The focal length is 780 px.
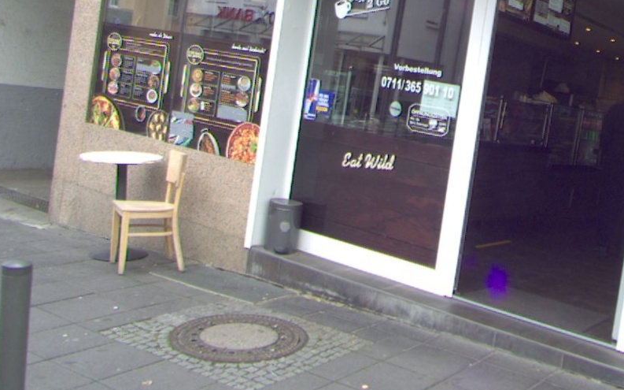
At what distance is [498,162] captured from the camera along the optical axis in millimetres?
7819

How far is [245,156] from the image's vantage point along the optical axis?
6.06m

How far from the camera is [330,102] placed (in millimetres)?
5866

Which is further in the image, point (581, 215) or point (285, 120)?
point (581, 215)

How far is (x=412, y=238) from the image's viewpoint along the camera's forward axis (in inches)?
212

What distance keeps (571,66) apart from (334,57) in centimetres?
931

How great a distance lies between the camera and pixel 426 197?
17.3 feet

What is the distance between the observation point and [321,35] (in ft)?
19.8

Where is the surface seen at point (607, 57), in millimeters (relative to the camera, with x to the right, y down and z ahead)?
(5542, -2476, 13865)

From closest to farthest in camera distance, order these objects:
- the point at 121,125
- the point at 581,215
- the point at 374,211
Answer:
the point at 374,211 < the point at 121,125 < the point at 581,215

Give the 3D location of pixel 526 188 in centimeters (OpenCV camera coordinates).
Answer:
(238, -6, 842)

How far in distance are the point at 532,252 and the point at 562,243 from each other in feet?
3.49

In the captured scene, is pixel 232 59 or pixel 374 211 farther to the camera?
pixel 232 59

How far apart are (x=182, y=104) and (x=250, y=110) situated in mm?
834

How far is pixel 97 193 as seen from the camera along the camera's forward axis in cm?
722

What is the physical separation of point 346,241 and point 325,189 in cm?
41

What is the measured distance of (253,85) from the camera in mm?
5968

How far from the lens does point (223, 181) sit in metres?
6.18

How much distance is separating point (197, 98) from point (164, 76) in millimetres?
437

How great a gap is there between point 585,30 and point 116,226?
22.6ft

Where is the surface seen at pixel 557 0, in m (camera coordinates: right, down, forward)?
(2.50, -1.92, 7.58)

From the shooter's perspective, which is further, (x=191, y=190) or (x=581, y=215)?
(x=581, y=215)

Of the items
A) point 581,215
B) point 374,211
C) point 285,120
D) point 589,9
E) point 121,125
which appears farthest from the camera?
point 581,215
